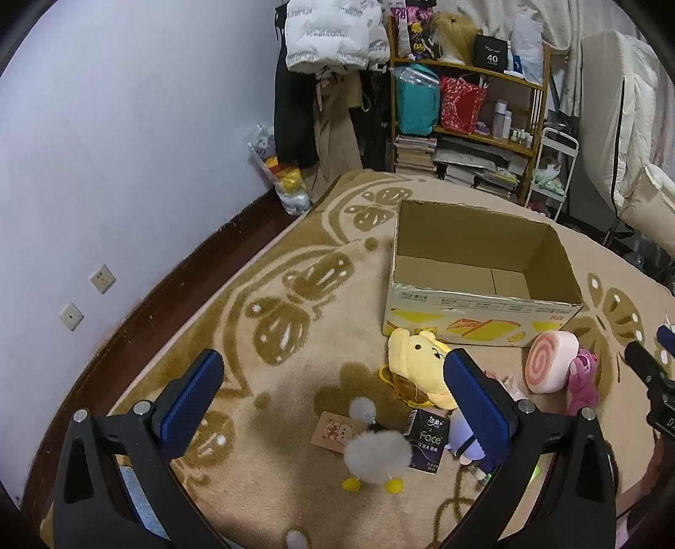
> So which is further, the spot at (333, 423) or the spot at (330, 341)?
the spot at (330, 341)
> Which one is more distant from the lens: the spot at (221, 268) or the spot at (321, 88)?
the spot at (221, 268)
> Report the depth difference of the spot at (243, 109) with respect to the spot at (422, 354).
around 714 mm
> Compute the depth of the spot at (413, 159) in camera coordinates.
around 1107 mm
